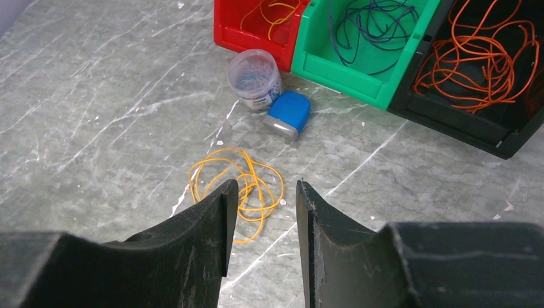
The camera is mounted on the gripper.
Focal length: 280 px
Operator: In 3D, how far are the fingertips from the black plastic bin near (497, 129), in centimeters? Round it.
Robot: approx. 24 centimeters
